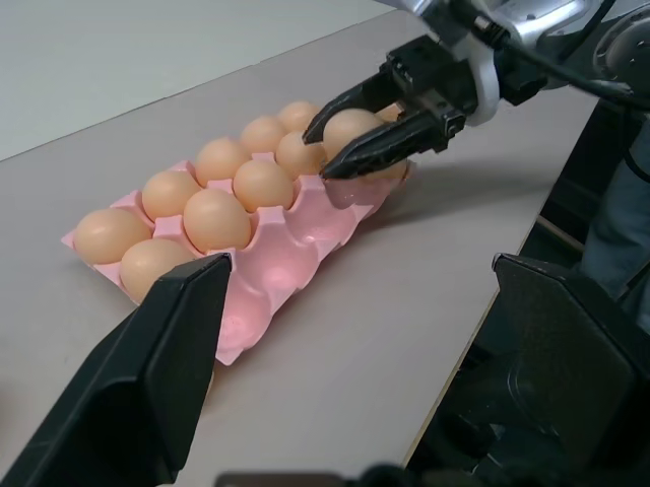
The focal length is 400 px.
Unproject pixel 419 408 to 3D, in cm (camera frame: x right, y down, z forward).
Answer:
(5.1, 8.7, 21.3)

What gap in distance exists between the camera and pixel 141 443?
6.3 centimetres

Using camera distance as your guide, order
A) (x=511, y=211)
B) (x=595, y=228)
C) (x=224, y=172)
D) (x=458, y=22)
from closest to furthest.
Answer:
(x=458, y=22) → (x=224, y=172) → (x=511, y=211) → (x=595, y=228)

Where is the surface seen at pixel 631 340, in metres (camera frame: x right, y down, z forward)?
(0.049, 0.015, 0.063)

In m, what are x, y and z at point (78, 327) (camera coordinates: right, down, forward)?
(-0.143, 0.047, 0.229)

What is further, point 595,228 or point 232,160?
point 595,228

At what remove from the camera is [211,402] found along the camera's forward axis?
0.21 m

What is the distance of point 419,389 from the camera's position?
221mm

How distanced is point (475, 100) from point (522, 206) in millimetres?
133

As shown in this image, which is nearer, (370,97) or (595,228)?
(370,97)

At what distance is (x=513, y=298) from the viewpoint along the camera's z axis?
0.09 metres

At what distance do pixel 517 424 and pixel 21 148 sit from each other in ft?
2.08

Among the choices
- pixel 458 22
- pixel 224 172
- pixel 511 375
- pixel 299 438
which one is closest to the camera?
pixel 299 438

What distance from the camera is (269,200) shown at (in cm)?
26.3

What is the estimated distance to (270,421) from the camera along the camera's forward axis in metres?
0.20

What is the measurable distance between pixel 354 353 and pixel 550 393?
0.529 ft

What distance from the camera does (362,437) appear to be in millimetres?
200

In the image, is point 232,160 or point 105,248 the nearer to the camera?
point 105,248

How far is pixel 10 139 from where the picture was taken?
0.35m

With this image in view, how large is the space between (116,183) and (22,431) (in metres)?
0.20

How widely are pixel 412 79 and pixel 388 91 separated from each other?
0.04 m

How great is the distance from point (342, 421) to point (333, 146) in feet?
0.56

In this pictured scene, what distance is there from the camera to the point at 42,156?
0.34 meters
